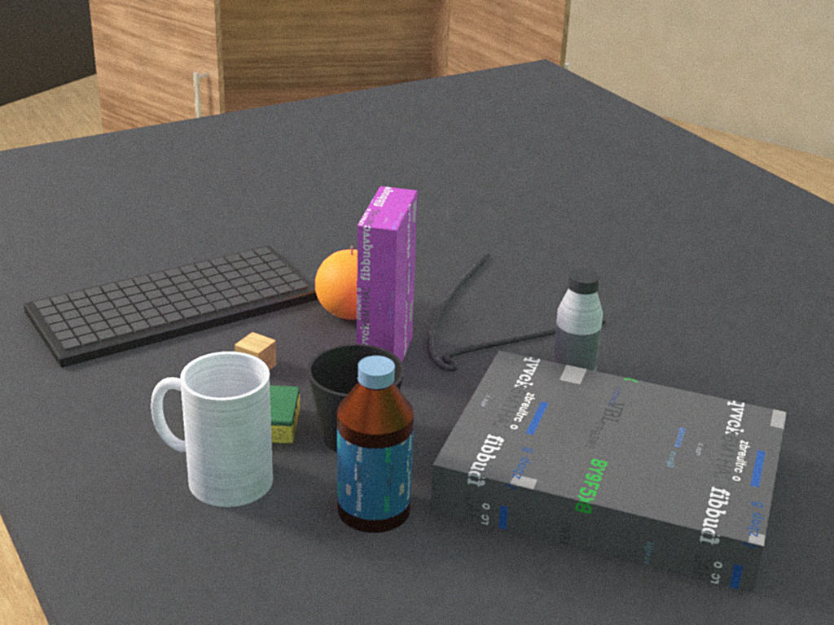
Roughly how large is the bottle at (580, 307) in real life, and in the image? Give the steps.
Physical size ~ 9.9 cm
Edges: (573, 365), (585, 268)
Size in the image = sqrt((585 - 573)**2 + (365 - 268)**2) = 98 px
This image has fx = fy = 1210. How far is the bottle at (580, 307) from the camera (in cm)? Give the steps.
Depth = focal length * physical size / size in the image = 1210 * 9.9 / 98 = 122.2 cm
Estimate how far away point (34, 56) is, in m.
4.282
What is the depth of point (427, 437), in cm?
117.4
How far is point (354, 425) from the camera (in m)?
1.002
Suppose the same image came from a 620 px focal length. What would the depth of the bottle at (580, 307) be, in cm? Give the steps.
Depth = focal length * physical size / size in the image = 620 * 9.9 / 98 = 62.6 cm
